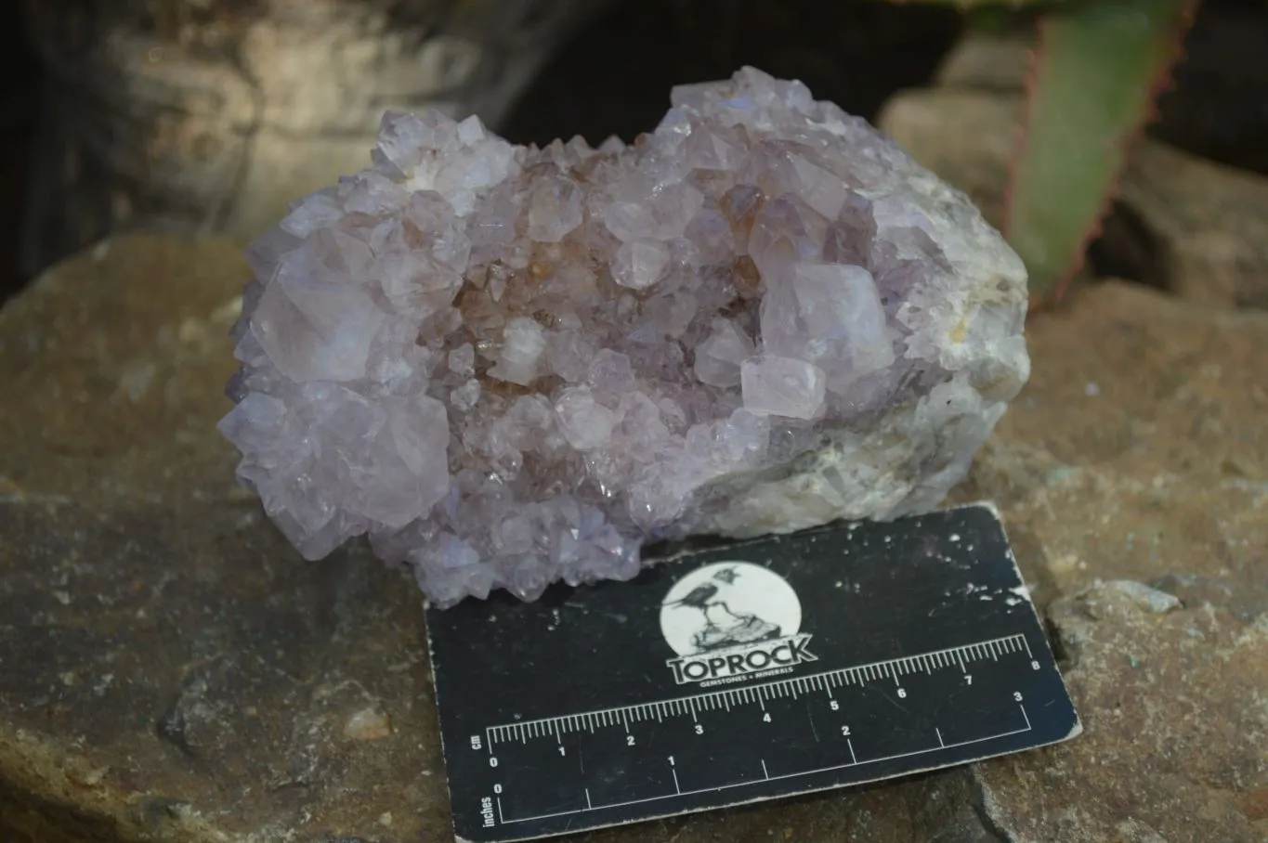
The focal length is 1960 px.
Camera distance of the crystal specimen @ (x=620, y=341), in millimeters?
~291 mm
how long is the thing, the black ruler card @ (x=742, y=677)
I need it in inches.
~3.5 in
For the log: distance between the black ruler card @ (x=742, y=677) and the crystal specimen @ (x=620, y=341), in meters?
~0.053 m
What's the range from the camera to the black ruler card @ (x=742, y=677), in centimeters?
~29.4 cm
